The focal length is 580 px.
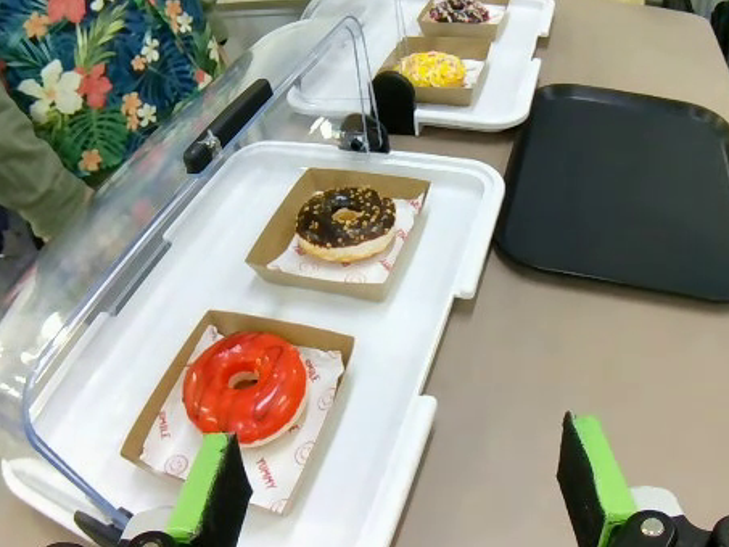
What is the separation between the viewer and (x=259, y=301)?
50.4cm

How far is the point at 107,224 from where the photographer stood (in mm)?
316

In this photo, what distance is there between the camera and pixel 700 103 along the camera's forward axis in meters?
0.671

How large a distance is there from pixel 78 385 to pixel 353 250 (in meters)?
0.271

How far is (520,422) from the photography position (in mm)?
396

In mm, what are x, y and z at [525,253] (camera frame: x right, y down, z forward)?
(145, -18, 509)

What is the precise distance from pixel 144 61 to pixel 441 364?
488 mm

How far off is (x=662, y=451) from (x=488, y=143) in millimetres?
398

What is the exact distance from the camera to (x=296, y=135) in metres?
0.698

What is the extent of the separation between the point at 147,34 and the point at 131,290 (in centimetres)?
31.4

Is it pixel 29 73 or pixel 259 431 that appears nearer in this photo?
pixel 259 431

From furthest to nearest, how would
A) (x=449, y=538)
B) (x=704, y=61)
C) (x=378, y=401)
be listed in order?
(x=704, y=61), (x=378, y=401), (x=449, y=538)

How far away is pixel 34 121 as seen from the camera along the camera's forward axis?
0.549 m

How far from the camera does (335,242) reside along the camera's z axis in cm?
50.8

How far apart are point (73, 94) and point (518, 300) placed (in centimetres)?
50.9

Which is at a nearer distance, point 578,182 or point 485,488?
point 485,488

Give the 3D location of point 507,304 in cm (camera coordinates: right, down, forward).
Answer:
(12.0, 2.6, 47.5)

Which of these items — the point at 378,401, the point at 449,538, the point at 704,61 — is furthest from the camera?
the point at 704,61

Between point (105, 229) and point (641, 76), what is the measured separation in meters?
0.733

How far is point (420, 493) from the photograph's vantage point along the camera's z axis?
36.9 centimetres

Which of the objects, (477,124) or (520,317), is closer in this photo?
(520,317)

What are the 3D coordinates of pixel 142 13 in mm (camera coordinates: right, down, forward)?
(-260, -306, 603)

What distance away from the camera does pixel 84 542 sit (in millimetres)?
364
